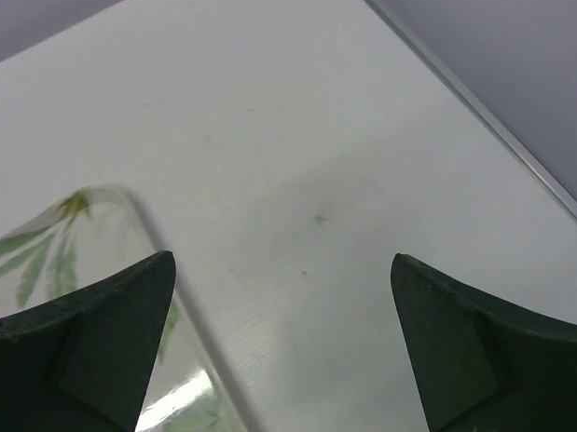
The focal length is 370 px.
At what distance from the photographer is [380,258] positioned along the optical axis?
314 millimetres

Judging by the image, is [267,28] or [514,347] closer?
[514,347]

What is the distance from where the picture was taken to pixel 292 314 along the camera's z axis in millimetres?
306

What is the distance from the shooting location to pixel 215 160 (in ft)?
1.199

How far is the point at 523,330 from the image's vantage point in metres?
0.071

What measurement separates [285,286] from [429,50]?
0.982 feet

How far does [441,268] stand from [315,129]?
0.576 feet

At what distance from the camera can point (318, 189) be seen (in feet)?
1.126

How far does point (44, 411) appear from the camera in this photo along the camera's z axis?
0.071 meters

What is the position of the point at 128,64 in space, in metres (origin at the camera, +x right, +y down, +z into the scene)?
(-0.186, -0.176, 0.424)

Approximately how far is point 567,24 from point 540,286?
0.208 meters

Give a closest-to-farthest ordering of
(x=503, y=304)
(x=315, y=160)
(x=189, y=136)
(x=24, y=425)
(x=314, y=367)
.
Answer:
(x=24, y=425), (x=503, y=304), (x=314, y=367), (x=315, y=160), (x=189, y=136)

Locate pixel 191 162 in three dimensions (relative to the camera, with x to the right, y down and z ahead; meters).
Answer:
(-0.097, -0.054, 0.368)

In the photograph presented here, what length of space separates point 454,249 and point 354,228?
0.281 feet

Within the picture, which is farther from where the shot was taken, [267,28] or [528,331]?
[267,28]

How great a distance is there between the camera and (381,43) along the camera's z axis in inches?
15.65

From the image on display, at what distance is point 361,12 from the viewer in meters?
0.417

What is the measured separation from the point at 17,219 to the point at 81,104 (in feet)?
0.465

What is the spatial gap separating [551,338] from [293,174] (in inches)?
11.71

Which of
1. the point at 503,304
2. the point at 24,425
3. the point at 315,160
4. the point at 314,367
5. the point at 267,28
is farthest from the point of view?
the point at 267,28

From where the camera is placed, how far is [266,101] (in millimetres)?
385

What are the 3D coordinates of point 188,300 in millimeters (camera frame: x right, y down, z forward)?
(-86, 73, 317)

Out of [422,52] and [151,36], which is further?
[151,36]
